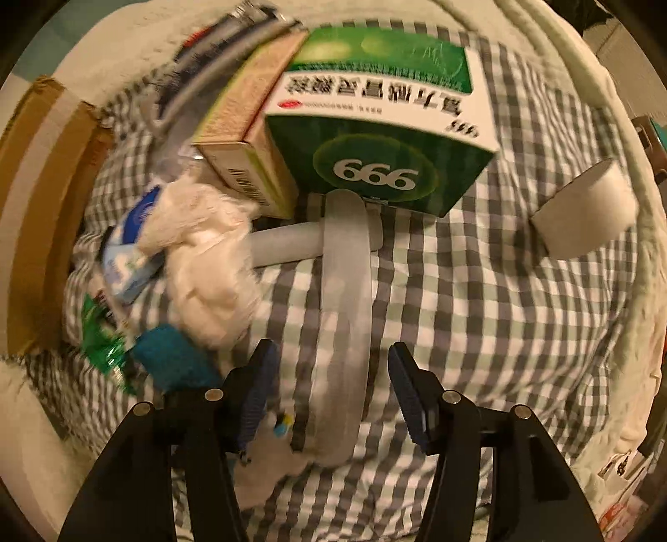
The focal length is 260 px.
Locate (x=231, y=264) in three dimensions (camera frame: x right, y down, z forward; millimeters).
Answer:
(-38, -6, 91)

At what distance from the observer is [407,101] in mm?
69

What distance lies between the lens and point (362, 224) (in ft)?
0.396

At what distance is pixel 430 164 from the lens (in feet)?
0.281

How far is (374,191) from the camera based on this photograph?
0.118 m

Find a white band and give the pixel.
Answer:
(346,300)

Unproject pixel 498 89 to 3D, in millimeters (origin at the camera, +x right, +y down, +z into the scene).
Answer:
(125, -144, 124)

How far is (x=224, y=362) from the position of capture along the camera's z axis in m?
0.128

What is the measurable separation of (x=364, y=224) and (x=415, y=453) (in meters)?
0.141

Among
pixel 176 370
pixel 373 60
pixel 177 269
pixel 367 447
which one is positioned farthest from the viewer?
pixel 367 447

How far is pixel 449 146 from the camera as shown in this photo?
0.072m

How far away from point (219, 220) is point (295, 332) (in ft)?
0.213

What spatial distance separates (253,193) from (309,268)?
4.7 centimetres

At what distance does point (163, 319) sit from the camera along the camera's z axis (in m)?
0.126

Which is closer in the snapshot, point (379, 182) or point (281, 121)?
point (281, 121)

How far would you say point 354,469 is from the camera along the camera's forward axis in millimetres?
136

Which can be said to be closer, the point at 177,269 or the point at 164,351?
the point at 177,269

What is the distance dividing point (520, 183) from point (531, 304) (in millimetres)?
79
